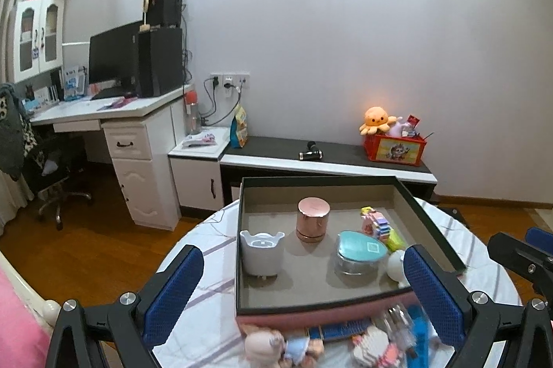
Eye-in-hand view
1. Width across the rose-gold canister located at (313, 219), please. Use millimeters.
44 mm wide.
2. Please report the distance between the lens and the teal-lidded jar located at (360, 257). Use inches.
About 11.3 in from the camera.
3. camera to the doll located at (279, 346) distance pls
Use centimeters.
18.5 cm from the camera.
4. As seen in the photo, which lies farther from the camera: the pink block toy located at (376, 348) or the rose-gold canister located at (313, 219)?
The rose-gold canister is further away.
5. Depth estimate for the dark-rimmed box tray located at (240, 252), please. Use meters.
About 0.270 m.
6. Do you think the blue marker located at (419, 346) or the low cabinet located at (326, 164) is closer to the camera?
I'd say the blue marker.
